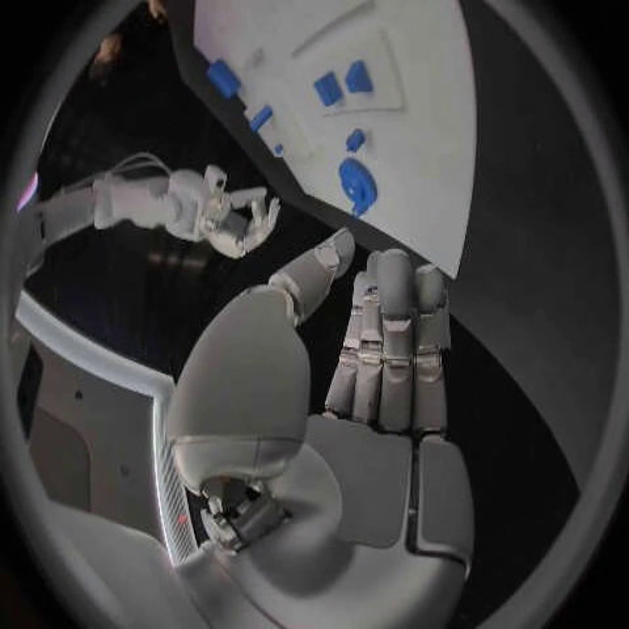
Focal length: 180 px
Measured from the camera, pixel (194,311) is 1.372 meters away.
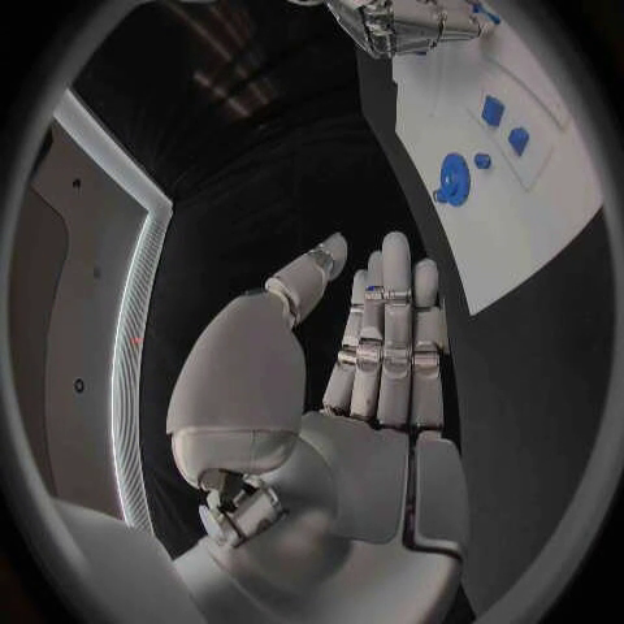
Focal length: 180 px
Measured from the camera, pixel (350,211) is 0.746 meters away.
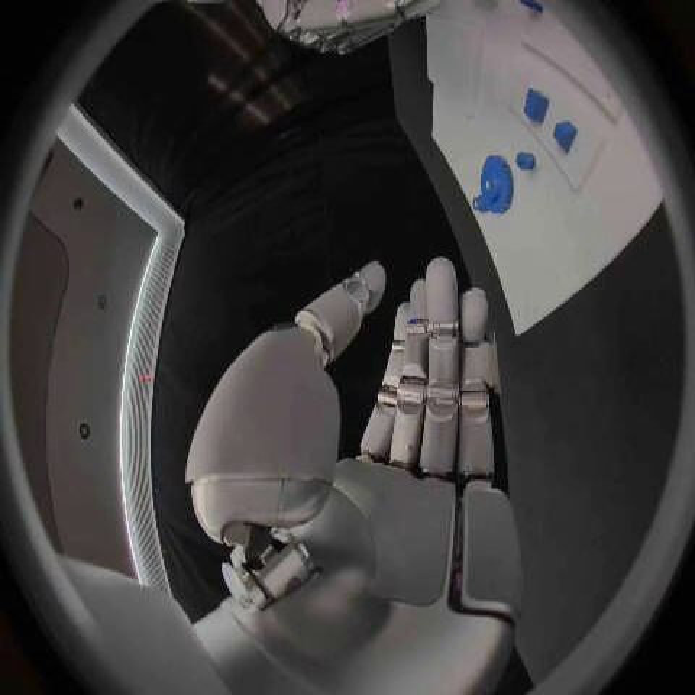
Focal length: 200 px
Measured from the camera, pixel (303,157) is 0.984 meters away.
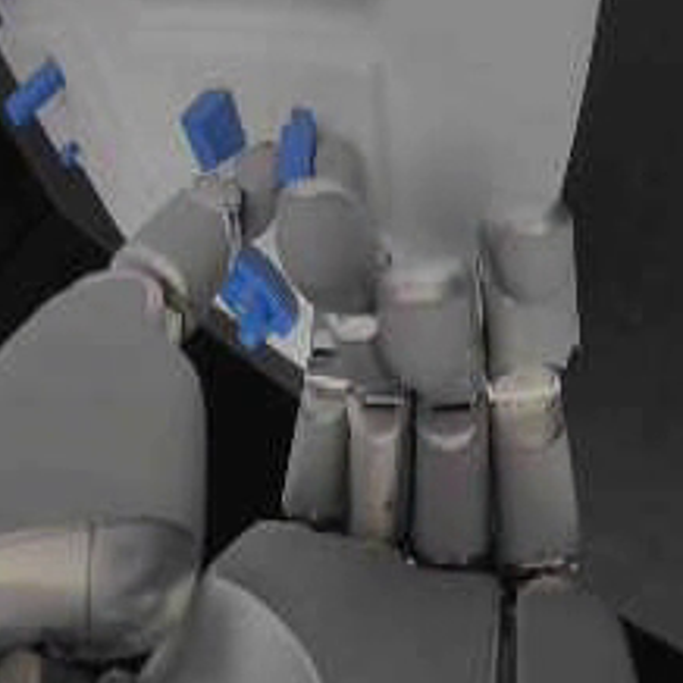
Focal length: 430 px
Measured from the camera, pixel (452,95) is 0.094 meters away.
